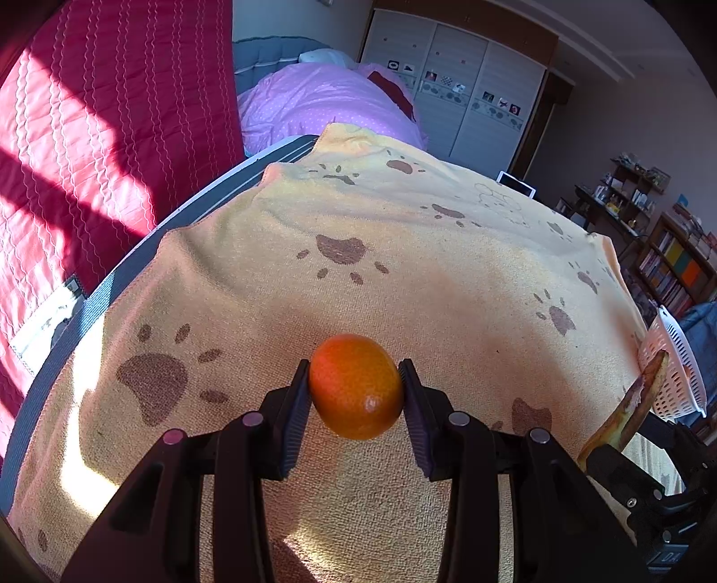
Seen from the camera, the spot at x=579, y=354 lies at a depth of 20.6 centimeters.
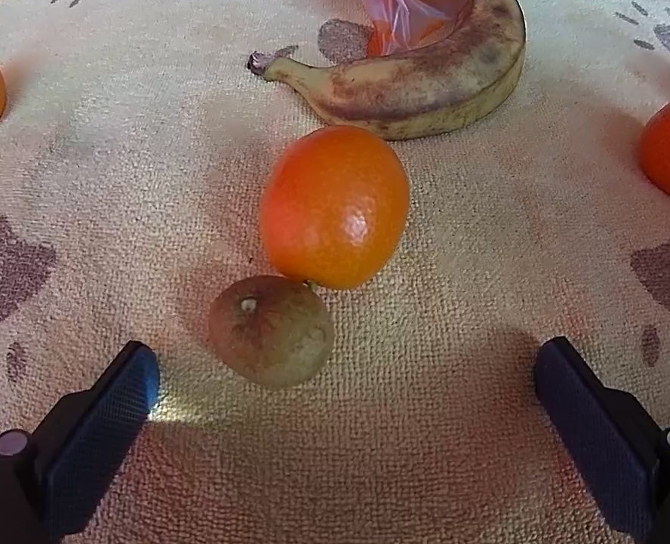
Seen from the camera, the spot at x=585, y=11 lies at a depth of 19.8 centimeters.
